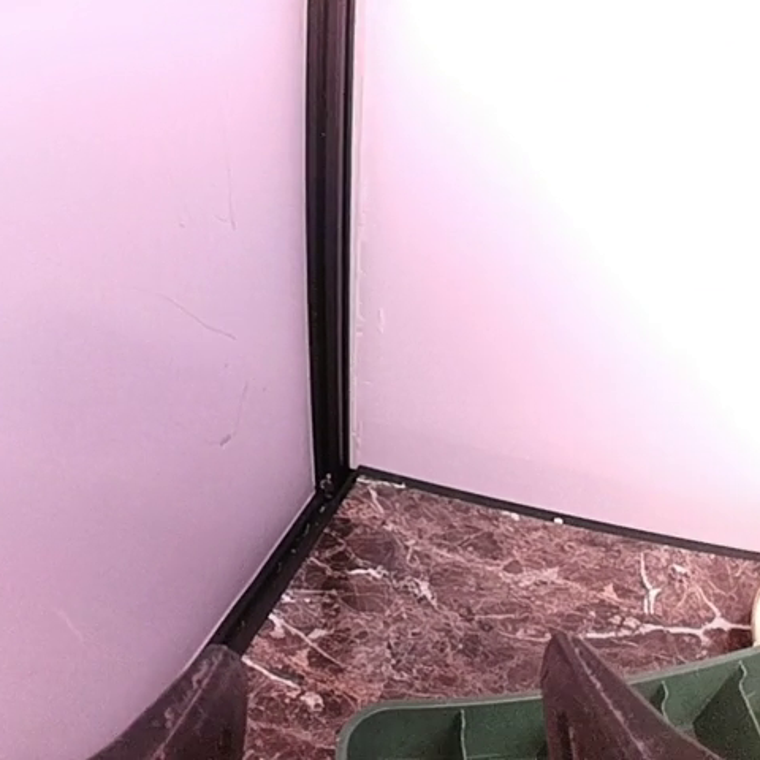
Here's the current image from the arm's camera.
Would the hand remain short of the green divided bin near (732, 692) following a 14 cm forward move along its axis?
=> nope
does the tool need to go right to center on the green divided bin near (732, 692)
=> yep
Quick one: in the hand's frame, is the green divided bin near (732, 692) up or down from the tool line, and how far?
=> 18.8 cm down
